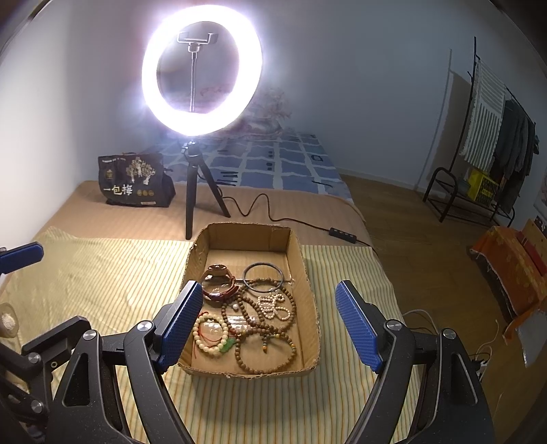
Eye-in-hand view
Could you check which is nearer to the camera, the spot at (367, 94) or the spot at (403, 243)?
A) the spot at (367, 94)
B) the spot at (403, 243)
B

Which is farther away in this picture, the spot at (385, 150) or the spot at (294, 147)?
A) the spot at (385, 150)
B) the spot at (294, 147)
A

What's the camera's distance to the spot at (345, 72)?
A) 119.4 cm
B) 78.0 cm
A

